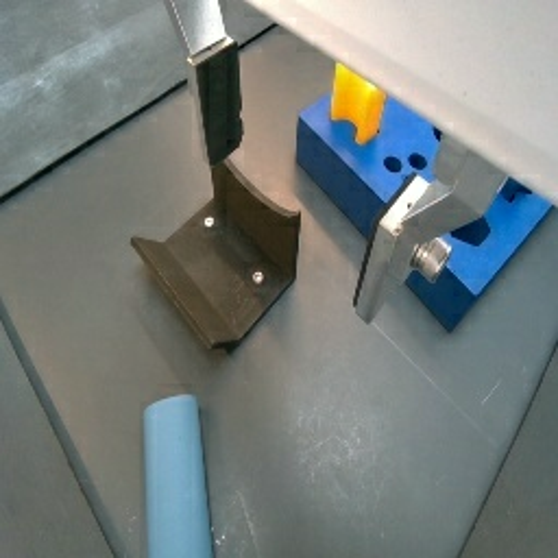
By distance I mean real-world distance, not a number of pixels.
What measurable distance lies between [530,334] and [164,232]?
0.37 metres

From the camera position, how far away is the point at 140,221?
0.38 meters

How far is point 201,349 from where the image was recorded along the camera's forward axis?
1.024 feet

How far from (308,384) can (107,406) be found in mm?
173

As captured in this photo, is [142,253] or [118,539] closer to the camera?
[118,539]

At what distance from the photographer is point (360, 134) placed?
1.153 feet

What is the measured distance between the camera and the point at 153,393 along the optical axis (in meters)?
0.29

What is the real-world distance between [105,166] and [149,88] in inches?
4.20

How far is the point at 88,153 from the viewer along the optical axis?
423 millimetres

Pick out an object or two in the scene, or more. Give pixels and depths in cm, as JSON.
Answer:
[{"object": "board", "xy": [349, 177], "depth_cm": 34.9}]

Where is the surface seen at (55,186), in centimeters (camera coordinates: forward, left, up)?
(40.0, 25.7, 8.2)

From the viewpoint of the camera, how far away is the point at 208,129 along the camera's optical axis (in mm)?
153

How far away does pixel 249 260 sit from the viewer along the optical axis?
34.5 cm

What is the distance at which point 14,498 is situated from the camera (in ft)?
0.74

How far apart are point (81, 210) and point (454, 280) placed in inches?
15.30

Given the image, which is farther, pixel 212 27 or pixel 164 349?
pixel 164 349

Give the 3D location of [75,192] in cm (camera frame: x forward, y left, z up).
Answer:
(39.5, 23.1, 7.6)

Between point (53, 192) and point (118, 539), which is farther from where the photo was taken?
point (53, 192)
